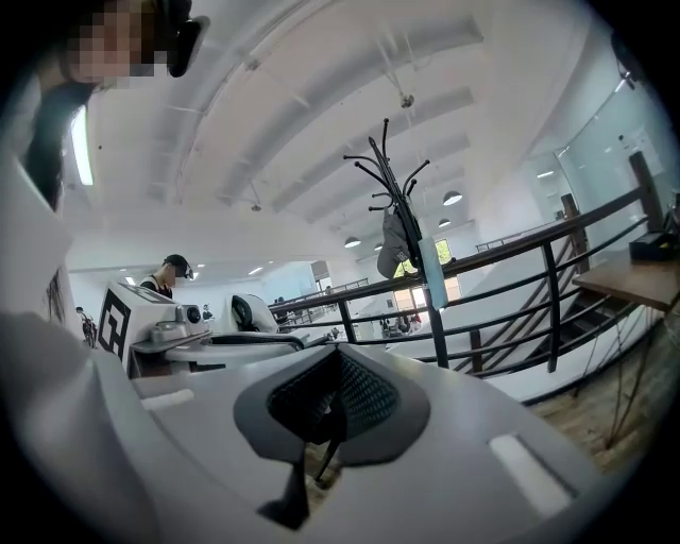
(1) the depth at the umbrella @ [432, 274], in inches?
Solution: Around 21.6 in
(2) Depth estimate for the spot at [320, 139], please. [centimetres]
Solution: Around 247.9 cm
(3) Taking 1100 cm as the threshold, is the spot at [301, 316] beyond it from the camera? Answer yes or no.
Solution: No
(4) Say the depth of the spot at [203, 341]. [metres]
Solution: Around 0.123 m
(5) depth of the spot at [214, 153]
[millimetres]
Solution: Around 1819 mm
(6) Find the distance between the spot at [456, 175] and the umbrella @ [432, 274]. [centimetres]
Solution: Around 539.7 cm
